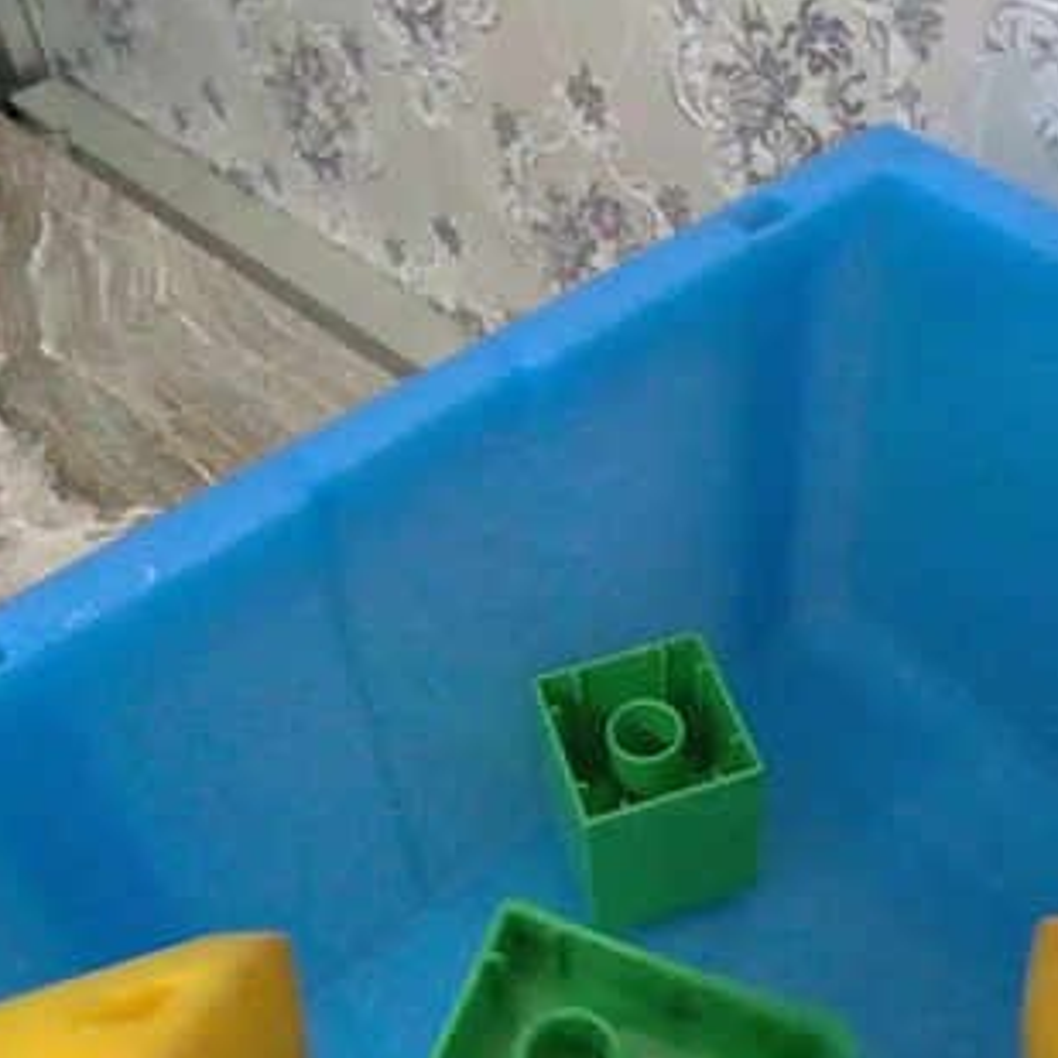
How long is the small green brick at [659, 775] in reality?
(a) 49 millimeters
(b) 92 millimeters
a

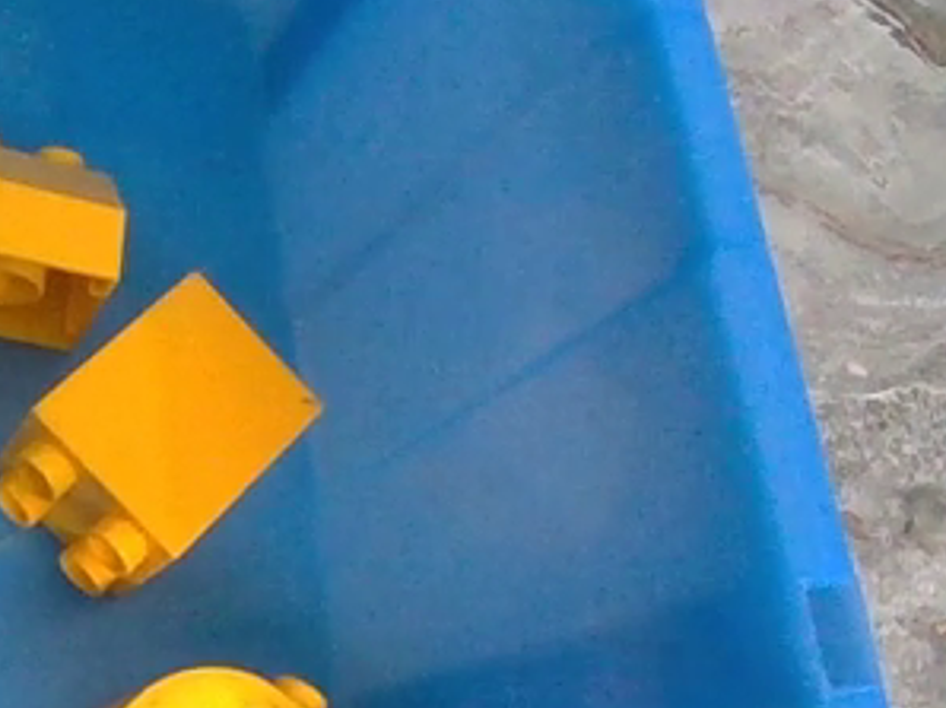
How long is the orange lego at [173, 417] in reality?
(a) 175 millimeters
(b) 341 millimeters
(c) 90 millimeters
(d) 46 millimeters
d

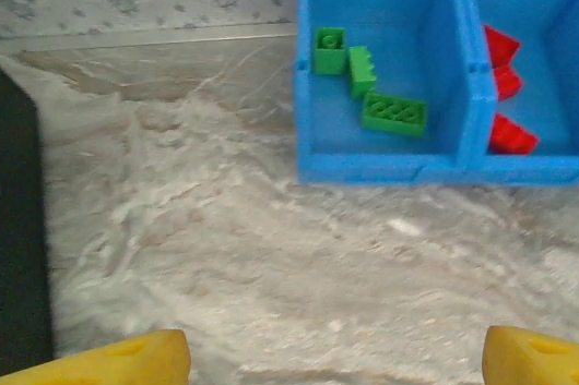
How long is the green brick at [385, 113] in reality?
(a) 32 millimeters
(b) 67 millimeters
b

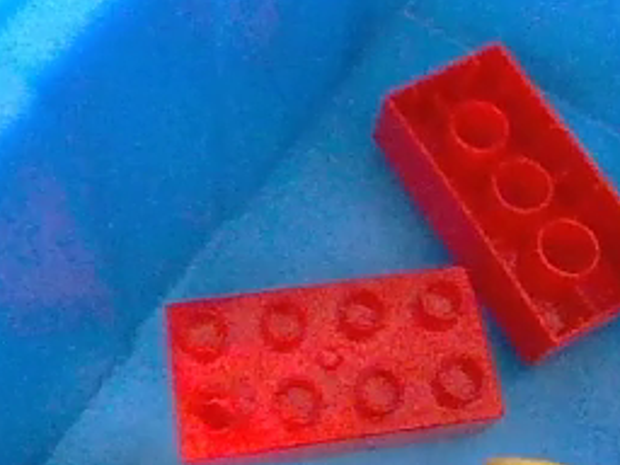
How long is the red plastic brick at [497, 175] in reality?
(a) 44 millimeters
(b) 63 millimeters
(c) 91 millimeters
b

